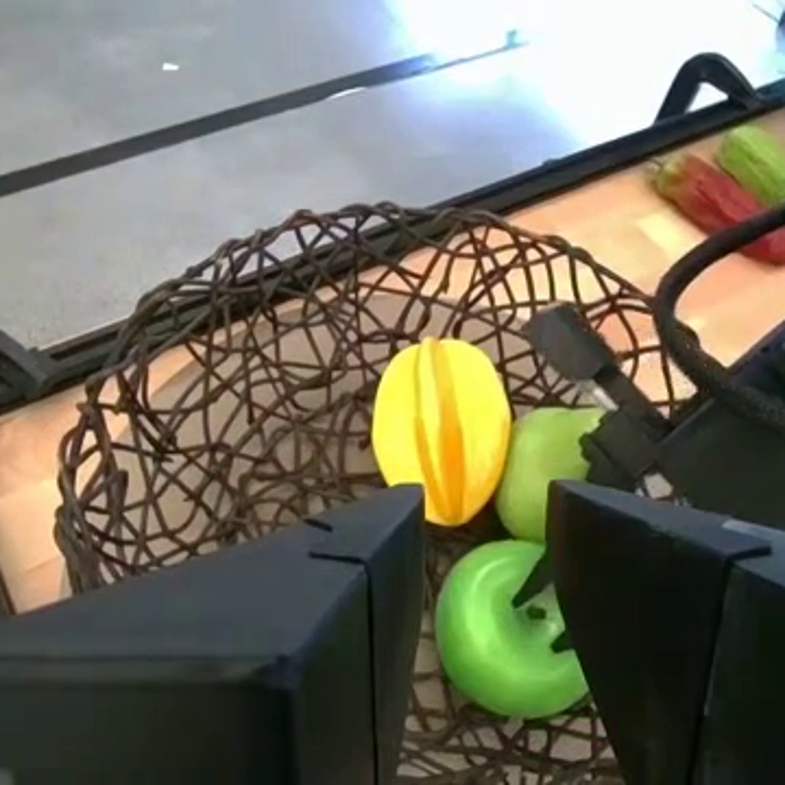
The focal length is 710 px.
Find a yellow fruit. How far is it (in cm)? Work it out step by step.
Position in the image: (443, 428)
Edge pixels: (441, 339), (441, 526)
Apparent span = 526 - 339 = 187 px
Actual span ≈ 10.1 cm
Depth = focal length * actual span / apparent span = 710 * 10.1 / 187 = 38.3 cm
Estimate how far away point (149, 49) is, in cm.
204.7
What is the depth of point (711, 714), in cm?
6.6
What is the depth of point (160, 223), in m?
1.67
